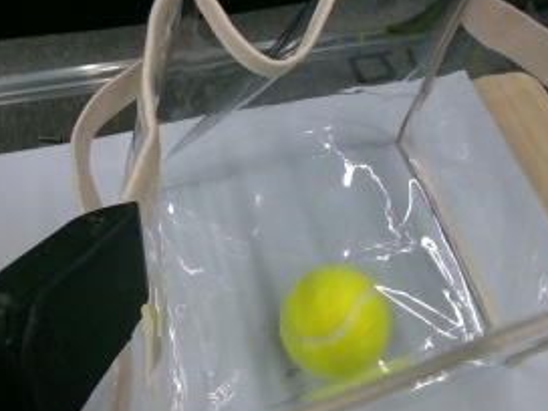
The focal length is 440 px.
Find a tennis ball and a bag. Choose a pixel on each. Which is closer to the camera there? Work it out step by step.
Tennis ball: pixel (333, 315), depth: about 25.4 cm
Bag: pixel (395, 140), depth: about 40.2 cm
Comparison: 25.4 < 40.2
Closer to the camera: tennis ball
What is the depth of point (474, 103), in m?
0.43
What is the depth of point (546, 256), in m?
0.36
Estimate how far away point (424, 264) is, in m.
0.35
